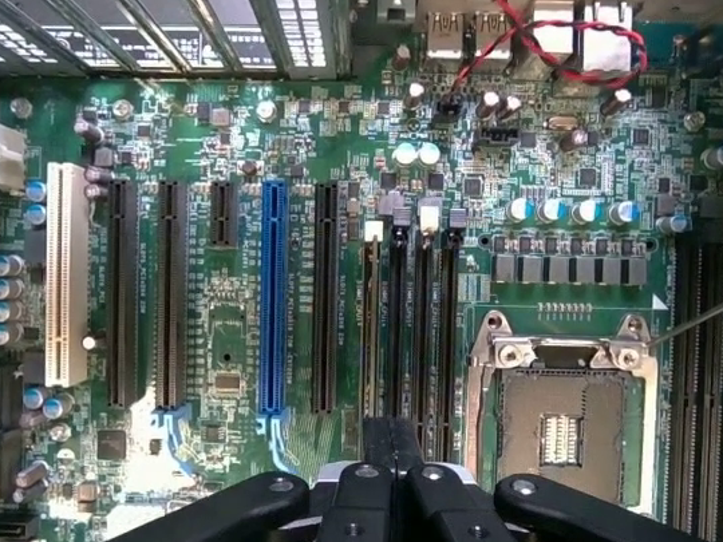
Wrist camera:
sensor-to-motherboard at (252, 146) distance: 214 millimeters
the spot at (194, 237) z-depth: 214 millimeters
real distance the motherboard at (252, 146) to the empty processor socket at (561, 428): 169 millimeters
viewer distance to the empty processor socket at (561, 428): 212 millimeters
